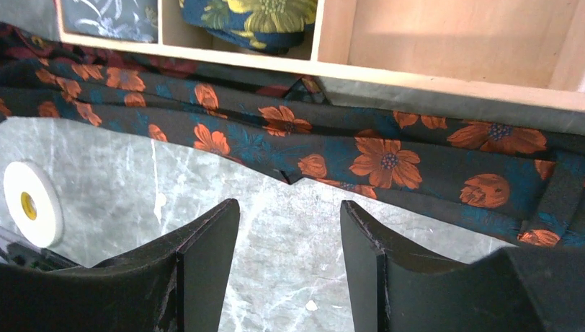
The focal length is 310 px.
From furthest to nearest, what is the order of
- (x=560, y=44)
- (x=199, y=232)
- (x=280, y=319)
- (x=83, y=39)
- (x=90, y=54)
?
(x=90, y=54)
(x=280, y=319)
(x=83, y=39)
(x=560, y=44)
(x=199, y=232)

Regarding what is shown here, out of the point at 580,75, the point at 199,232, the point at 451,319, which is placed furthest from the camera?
the point at 580,75

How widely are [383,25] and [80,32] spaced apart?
0.729ft

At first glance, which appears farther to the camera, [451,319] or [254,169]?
[254,169]

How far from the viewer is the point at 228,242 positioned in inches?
5.08

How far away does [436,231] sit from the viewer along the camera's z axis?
192mm

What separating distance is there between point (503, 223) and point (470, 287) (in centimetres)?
15.6

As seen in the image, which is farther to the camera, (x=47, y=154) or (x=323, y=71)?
(x=47, y=154)

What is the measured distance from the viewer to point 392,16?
175 mm

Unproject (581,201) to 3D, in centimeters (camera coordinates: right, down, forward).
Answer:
(13.7, 1.7, 14.3)

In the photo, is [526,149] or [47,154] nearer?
[526,149]

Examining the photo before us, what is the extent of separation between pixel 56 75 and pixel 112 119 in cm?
8.2

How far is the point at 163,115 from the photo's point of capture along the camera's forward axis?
25.9cm

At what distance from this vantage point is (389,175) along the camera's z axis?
0.19 m

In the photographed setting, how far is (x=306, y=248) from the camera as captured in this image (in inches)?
9.49

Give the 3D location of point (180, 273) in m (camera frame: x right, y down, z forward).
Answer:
(-0.028, 0.027, 0.080)

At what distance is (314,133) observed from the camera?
8.07 inches

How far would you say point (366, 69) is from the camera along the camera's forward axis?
0.14 m

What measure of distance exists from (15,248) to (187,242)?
564 millimetres

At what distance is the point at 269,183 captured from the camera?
24.4 centimetres

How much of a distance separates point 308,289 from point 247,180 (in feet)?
0.33

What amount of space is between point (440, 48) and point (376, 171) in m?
0.08

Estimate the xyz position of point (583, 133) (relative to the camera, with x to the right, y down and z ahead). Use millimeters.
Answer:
(143, -16, 148)
